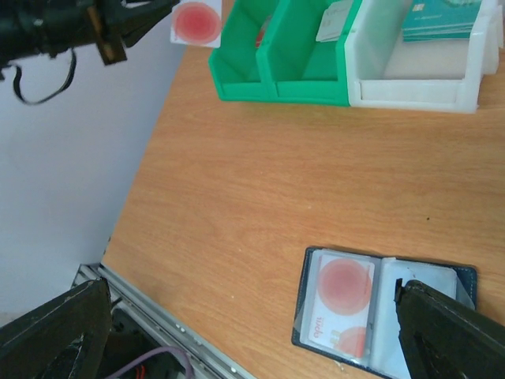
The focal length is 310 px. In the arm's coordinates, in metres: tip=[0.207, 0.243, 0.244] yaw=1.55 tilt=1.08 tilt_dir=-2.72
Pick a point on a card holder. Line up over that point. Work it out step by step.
Card holder: at (346, 321)
Spot straight below the gripper: (427, 326)
Error right in the picture ≈ -0.067 m
Error up in the picture ≈ 0.006 m
Picture right, in the arm's axes = (cos(yaw), sin(yaw)) = (cos(1.55), sin(1.55)) = (0.021, 1.000)
Picture up, in the arm's axes = (-sin(yaw), cos(yaw)) = (-1.000, 0.021)
Move = error right · picture right + error up · picture up = -0.067 · (0.021, 1.000) + 0.006 · (-1.000, 0.021) = (-0.007, -0.067) m
Target = tip + move = (0.207, 0.243) + (-0.007, -0.067) = (0.200, 0.176) m
Distance to move = √((-0.007)² + (-0.067)²) = 0.067 m
Already lined up (within 0.02 m)? 0.067 ≥ 0.02, so no
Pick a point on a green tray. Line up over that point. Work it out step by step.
Green tray: at (292, 69)
Spot straight below the gripper: (427, 326)
Error right in the picture ≈ -0.089 m
Error up in the picture ≈ 0.326 m
Picture right, in the arm's axes = (cos(yaw), sin(yaw)) = (cos(1.55), sin(1.55)) = (0.021, 1.000)
Picture up, in the arm's axes = (-sin(yaw), cos(yaw)) = (-1.000, 0.021)
Move = error right · picture right + error up · picture up = -0.089 · (0.021, 1.000) + 0.326 · (-1.000, 0.021) = (-0.328, -0.082) m
Target = tip + move = (0.207, 0.243) + (-0.328, -0.082) = (-0.121, 0.161) m
Distance to move = √((-0.328)² + (-0.082)²) = 0.338 m
Already lined up (within 0.02 m)? 0.338 ≥ 0.02, so no
